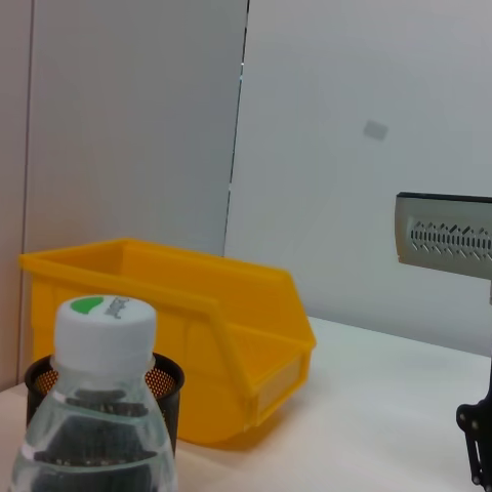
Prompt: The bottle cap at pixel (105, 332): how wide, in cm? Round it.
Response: Probably around 3 cm.

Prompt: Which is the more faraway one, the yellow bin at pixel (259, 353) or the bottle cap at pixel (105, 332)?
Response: The yellow bin is farther.

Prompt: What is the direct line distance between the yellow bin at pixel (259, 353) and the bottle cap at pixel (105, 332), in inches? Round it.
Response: I'd say 15 in.

